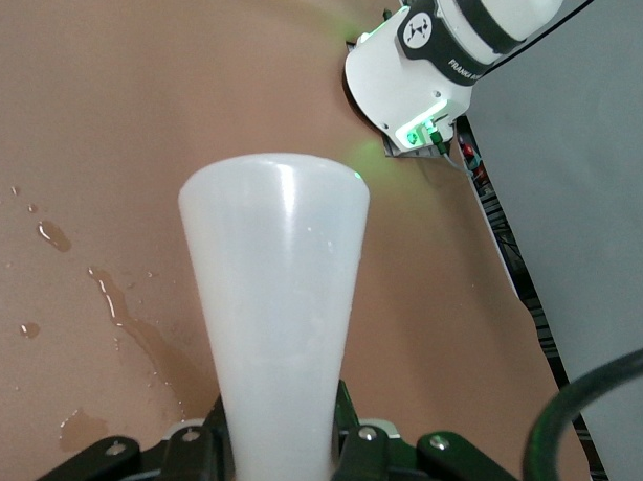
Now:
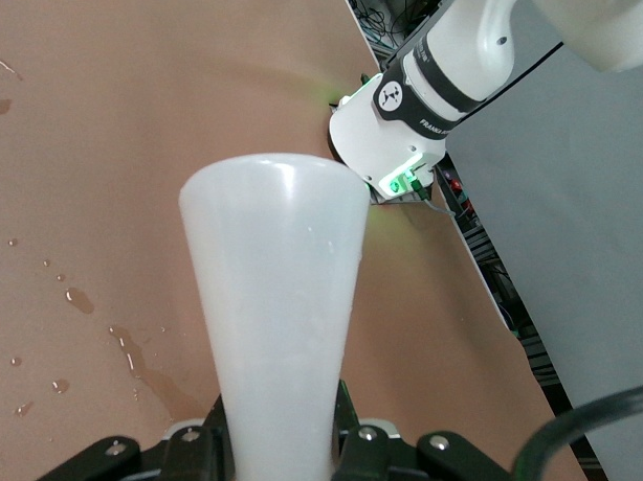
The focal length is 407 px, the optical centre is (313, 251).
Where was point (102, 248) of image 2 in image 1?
[82, 179]
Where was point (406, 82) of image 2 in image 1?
[437, 13]
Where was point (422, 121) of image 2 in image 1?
[451, 62]
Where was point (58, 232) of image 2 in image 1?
[30, 157]
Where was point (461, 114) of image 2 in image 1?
[496, 56]
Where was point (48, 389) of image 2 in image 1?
[15, 333]
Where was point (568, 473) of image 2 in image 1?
[566, 447]
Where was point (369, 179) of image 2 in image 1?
[385, 127]
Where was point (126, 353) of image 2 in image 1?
[106, 299]
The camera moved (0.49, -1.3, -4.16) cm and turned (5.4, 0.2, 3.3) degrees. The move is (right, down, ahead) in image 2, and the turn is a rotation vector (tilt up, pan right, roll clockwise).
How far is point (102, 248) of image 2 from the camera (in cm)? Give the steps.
Match in image 1: (82, 179)
Lens distortion: small
Corrected for the turn = (82, 179) rotated by (-5.4, -0.2, -3.3) degrees = (80, 231)
Disparity in x = 80 - 102 = -22 px
Pixels from centre = 80 - 313 = -233 px
Depth = (focal length * move right - pixels from centre * move ahead) / disparity = (407 * 0.49 - (-233) * (-4.16)) / (-22) = (199.43 - 969.28) / (-22) = -769.85 / (-22) = 35.0 cm
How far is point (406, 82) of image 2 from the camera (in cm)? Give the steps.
Match in image 1: (437, 13)
Lens distortion: small
Corrected for the turn = (437, 13) rotated by (-5.4, -0.2, -3.3) degrees = (417, 56)
Disparity in y = 56 - 82 = -26 px
Pixels from centre = 56 - 251 = -195 px
Depth = (focal length * move down - pixels from centre * move ahead) / disparity = (407 * (-1.3) - (-195) * (-4.16)) / (-26) = (-529.1 - 811.2) / (-26) = -1340.3 / (-26) = 51.5 cm
